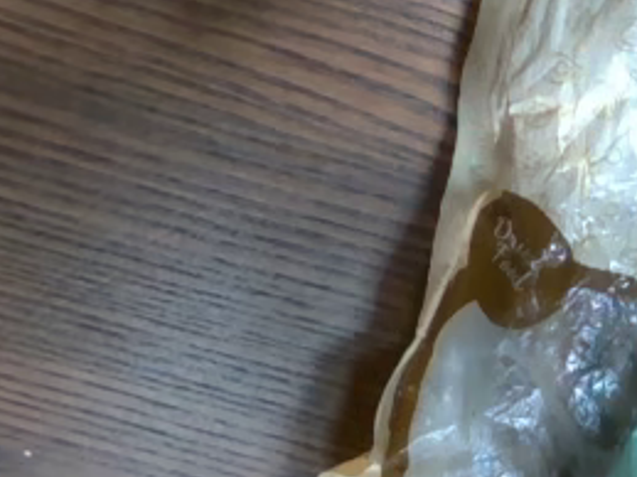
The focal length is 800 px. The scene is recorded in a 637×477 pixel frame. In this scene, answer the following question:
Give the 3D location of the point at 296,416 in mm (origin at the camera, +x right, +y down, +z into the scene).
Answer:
(-5, 39, 179)

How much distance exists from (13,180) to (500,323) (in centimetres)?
9.8

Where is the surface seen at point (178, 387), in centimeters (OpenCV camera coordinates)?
(-3.0, 3.2, 17.8)

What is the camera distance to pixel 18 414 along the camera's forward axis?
0.605ft

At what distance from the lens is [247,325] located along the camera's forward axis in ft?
0.56

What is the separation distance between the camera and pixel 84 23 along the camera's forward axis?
0.483ft

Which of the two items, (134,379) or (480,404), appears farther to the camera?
(134,379)

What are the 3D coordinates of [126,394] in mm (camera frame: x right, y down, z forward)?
(-42, 34, 180)

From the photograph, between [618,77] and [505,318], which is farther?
[505,318]

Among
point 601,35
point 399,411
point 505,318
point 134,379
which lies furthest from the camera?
point 134,379

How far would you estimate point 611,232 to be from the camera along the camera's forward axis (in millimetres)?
124

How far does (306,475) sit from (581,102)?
0.11m

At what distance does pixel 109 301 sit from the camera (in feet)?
0.56

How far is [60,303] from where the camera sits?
6.77 inches

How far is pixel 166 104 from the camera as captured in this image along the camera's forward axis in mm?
152

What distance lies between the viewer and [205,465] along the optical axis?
0.610ft

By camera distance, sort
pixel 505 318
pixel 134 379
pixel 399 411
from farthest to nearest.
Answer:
pixel 134 379
pixel 399 411
pixel 505 318

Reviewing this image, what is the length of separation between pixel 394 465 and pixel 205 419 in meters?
0.04

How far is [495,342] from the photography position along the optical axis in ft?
0.46

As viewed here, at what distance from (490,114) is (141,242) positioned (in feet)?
0.24

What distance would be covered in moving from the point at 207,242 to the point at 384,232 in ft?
0.12

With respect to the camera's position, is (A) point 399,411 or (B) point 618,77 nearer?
(B) point 618,77

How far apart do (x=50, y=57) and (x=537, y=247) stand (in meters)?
0.10
